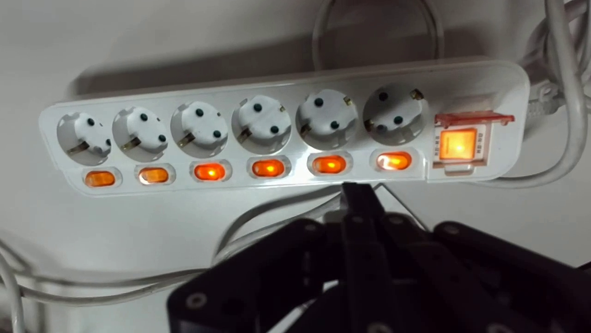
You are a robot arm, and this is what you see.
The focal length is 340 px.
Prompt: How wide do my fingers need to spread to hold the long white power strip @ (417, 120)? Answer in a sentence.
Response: To fit around the long white power strip @ (417, 120), the fingers should spread 7.4 cm.

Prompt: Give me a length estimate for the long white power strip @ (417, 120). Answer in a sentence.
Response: The span of the long white power strip @ (417, 120) along its longest direction is 31.3 cm.

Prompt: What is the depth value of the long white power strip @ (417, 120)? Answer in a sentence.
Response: The z-distance from the camera to the long white power strip @ (417, 120) is 21.7 cm.

